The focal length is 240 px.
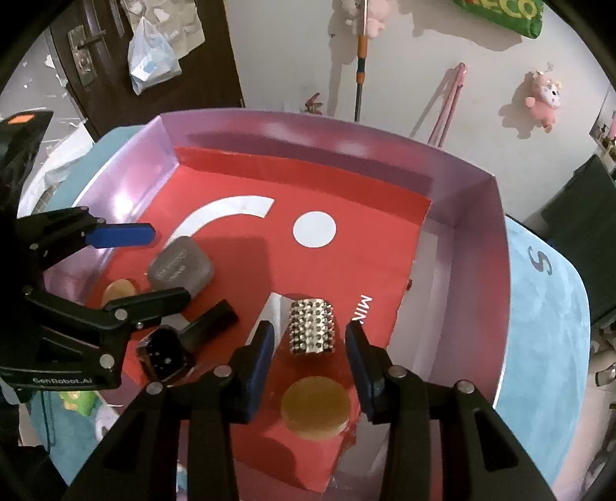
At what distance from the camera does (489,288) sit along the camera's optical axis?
97mm

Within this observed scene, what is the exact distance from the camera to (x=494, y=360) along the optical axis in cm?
7.2

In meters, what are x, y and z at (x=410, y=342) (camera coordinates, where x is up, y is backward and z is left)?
(-0.049, -0.139, -0.066)

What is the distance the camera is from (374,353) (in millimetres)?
92

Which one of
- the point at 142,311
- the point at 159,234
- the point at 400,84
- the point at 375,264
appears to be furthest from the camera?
the point at 400,84

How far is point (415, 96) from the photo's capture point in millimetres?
731

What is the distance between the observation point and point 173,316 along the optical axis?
0.151 metres

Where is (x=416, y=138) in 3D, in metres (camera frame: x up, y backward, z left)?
(0.609, -0.910, -0.509)

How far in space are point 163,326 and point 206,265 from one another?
52mm

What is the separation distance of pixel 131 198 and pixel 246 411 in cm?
24.0

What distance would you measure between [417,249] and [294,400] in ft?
0.443

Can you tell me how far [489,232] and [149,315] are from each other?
19.9 centimetres

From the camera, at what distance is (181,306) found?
0.414 feet

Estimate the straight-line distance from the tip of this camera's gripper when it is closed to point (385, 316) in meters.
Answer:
0.050

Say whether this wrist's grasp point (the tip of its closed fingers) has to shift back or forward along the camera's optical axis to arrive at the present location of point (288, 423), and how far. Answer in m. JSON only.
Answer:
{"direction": "back", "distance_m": 0.024}

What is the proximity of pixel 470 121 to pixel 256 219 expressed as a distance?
106.8 centimetres

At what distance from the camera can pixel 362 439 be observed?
0.372 feet

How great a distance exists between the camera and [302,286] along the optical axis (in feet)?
0.520

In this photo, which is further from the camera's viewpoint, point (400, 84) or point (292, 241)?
point (400, 84)

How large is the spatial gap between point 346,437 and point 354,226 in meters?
0.145

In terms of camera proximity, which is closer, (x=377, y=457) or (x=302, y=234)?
(x=377, y=457)

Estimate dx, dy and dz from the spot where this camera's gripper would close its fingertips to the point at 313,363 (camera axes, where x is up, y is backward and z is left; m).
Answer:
(-0.022, -0.006, -0.002)

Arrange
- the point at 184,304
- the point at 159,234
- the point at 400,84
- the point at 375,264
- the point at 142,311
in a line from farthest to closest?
the point at 400,84 > the point at 159,234 > the point at 375,264 > the point at 184,304 > the point at 142,311

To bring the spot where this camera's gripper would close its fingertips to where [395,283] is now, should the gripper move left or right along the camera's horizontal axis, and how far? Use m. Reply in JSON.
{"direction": "right", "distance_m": 0.058}

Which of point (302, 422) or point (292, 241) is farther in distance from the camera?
point (292, 241)

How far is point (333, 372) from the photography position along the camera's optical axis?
0.132 metres

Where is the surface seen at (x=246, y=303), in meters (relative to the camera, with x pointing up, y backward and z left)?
(-0.025, -0.156, 0.042)
